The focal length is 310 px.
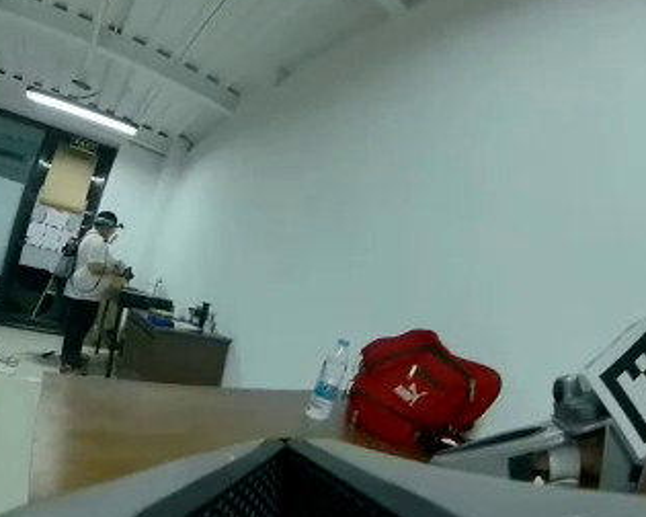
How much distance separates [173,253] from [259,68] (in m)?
1.851

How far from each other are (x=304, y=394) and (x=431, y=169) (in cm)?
93.2

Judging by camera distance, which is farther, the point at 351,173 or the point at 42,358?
the point at 42,358

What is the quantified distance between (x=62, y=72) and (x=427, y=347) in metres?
3.982

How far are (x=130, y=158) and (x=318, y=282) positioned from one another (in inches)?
133.47

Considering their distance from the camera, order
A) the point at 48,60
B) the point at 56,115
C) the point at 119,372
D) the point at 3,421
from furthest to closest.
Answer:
the point at 56,115 > the point at 48,60 > the point at 119,372 > the point at 3,421

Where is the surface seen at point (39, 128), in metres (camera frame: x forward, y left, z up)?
(2.765, 3.357, 1.730)

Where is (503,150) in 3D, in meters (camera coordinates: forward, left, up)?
(0.984, -0.609, 0.367)

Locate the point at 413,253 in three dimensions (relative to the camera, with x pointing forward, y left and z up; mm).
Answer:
(1117, -324, 21)

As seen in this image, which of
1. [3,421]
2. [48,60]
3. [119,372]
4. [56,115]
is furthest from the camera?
[56,115]

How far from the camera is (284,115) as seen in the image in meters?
2.067

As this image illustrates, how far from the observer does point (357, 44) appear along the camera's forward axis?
5.707 ft

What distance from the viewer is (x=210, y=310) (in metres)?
1.986

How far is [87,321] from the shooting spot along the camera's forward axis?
212.8cm

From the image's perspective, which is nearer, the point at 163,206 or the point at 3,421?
the point at 3,421

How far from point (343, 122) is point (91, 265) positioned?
218.2 centimetres

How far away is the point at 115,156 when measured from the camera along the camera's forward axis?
3280 mm

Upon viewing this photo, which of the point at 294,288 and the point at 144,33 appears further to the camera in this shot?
the point at 144,33

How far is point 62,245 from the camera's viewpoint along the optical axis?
9.649 feet

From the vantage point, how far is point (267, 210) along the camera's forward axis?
72.88 inches

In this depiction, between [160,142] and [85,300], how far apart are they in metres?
2.369

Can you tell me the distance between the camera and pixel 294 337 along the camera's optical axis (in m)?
1.392

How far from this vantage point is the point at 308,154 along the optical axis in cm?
172.9
